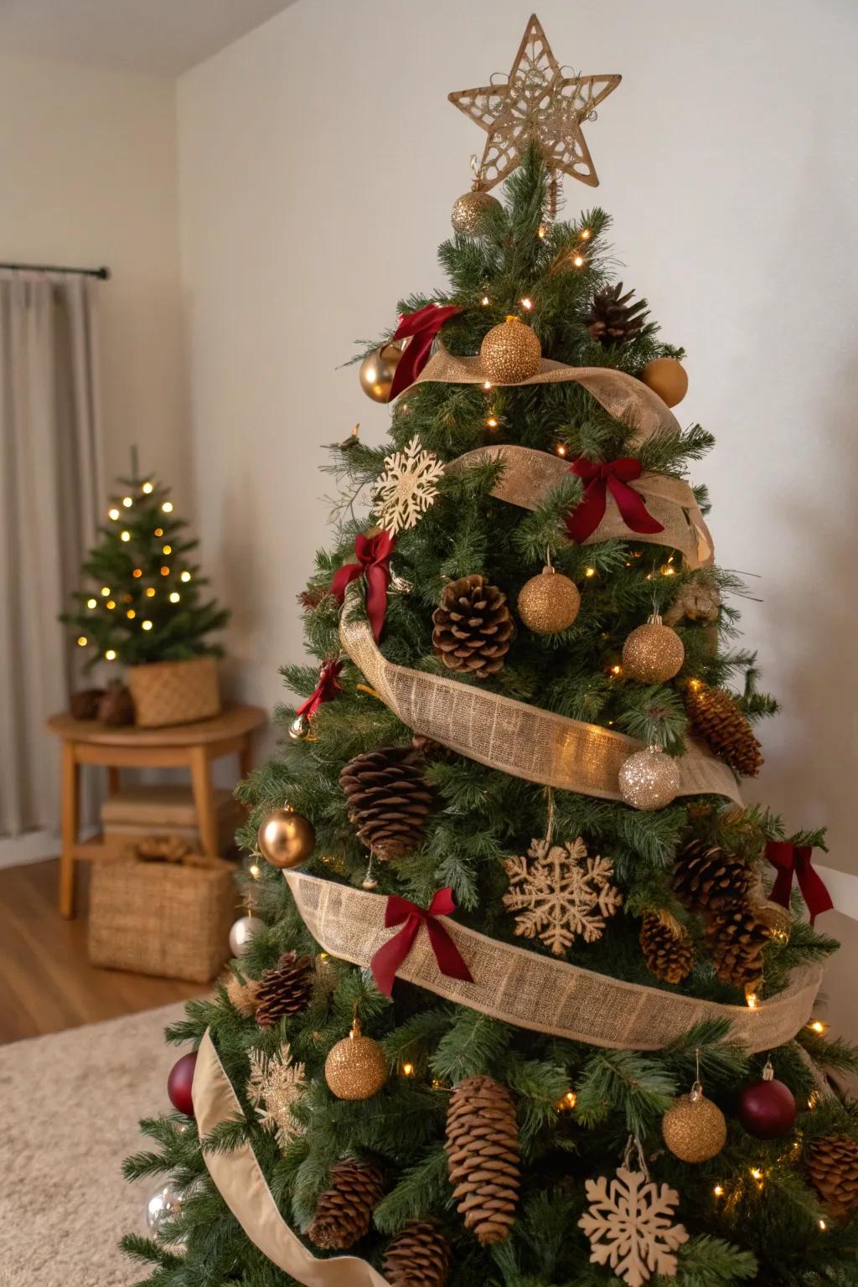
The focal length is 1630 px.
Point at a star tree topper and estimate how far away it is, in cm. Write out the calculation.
Pixel: (535, 112)
Endpoints: (478, 180), (570, 76)
Apparent size = √((570 - 478)² + (180 - 76)²) = 139 px
Real size ≈ 14.0 cm
Distance = focal length × real size / apparent size = 1630 × 14.0 / 139 = 164.2 cm
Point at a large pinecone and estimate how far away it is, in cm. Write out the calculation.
Pixel: (484, 1156)
Endpoints: (478, 1077), (489, 1245)
Apparent size = √((489 - 478)² + (1245 - 1077)²) = 168 px
Real size ≈ 14.1 cm
Distance = focal length × real size / apparent size = 1630 × 14.1 / 168 = 136.8 cm
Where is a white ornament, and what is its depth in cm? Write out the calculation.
Pixel: (561, 893)
Endpoints: (504, 870), (614, 912)
Apparent size = √((614 - 504)² + (912 - 870)²) = 118 px
Real size ≈ 10.3 cm
Distance = focal length × real size / apparent size = 1630 × 10.3 / 118 = 142.3 cm
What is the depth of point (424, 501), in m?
1.473
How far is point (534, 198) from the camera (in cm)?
152.5
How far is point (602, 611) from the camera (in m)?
1.476
